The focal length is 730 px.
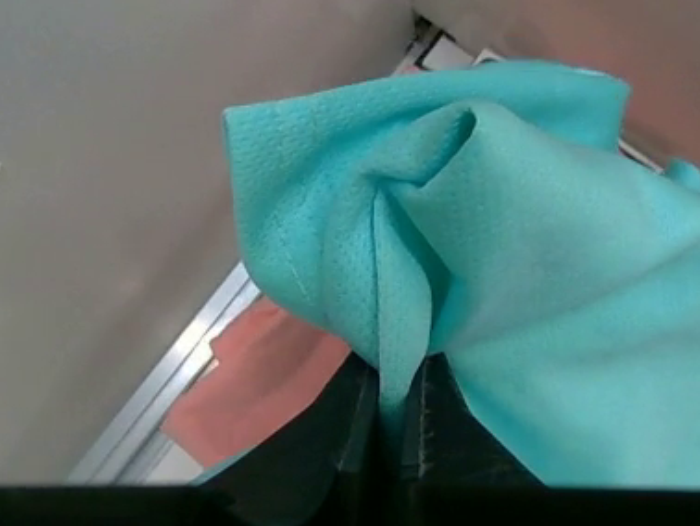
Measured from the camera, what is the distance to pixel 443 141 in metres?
0.13

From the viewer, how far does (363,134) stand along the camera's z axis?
5.31 inches

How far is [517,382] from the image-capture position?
0.464 feet

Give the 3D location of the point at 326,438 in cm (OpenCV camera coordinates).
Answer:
(-0.3, 2.3, 9.7)

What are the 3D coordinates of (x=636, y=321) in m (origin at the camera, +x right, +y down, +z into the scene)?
(0.059, 0.012, 0.144)

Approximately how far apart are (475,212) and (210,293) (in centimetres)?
31.9

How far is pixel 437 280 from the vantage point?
135 mm

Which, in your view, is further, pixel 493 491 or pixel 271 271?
pixel 271 271

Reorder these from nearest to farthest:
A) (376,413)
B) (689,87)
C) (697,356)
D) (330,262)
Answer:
(376,413), (330,262), (697,356), (689,87)

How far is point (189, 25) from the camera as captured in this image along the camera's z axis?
0.32 metres

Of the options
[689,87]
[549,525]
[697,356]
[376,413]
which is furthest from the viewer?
[689,87]

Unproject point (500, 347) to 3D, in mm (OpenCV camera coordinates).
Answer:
(30, 16, 140)

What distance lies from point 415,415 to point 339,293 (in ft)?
0.10

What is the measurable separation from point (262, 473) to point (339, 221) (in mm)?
57

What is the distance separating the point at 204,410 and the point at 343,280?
241 millimetres

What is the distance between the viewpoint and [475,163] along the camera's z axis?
0.407ft

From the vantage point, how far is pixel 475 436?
0.312 ft

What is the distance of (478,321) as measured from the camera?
13.5 centimetres

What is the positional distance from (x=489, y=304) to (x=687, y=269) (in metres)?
0.04

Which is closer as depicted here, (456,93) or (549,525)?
(549,525)

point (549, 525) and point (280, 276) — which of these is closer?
point (549, 525)

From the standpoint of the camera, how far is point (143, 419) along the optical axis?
40.5cm
